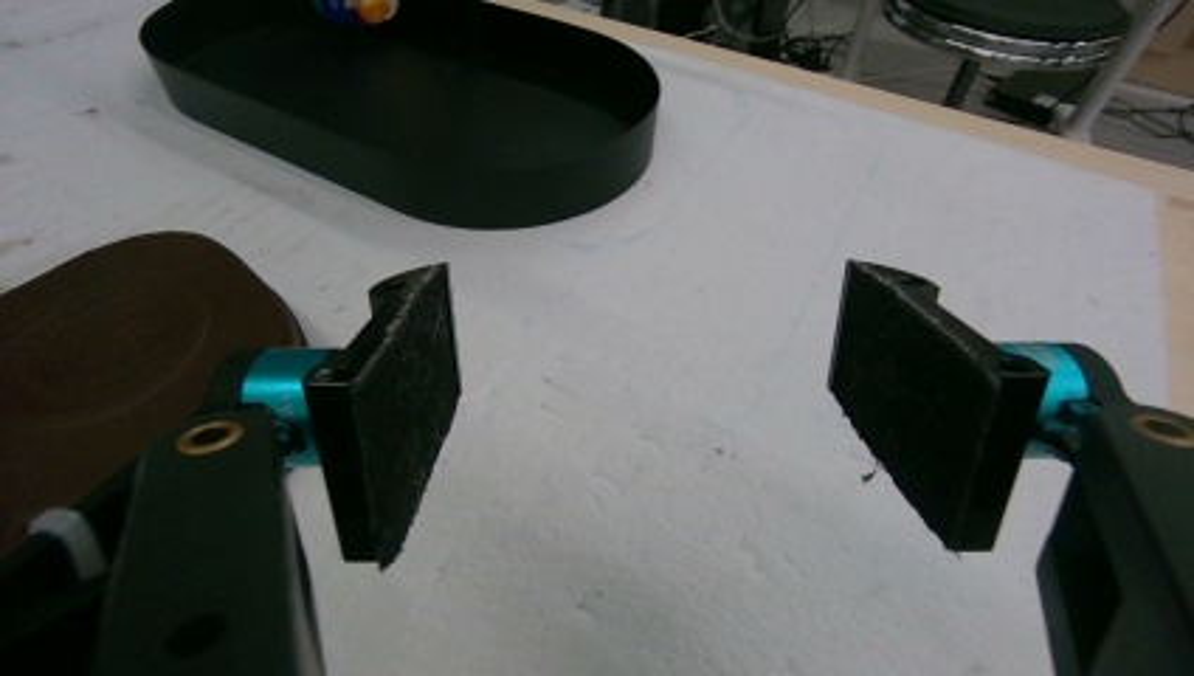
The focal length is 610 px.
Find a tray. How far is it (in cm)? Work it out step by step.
Location: (471, 108)
Endpoints: (187, 114), (654, 114)
Apparent span = 654 - 187 = 467 px
Real span ≈ 23.8 cm
Depth = focal length · real span / apparent span = 610 · 23.8 / 467 = 31.1 cm
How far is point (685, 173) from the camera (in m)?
0.295
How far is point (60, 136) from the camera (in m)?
0.303
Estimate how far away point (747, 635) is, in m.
0.152
